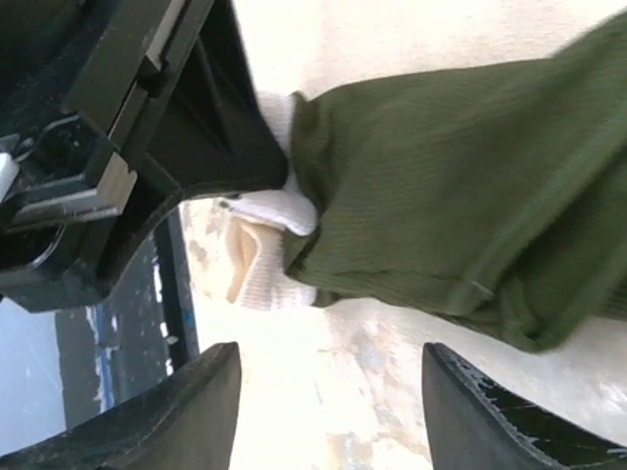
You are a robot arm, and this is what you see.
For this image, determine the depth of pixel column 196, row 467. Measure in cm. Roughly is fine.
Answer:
The depth is 10cm.
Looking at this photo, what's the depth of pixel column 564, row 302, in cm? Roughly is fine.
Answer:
Close to 17cm.
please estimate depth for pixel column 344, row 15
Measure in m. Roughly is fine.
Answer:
That's 0.24m.
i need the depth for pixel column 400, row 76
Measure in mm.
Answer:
Roughly 209mm.
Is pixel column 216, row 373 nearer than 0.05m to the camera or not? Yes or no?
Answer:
No.
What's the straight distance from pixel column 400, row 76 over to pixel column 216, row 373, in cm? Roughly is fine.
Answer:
About 13cm, straight-line.
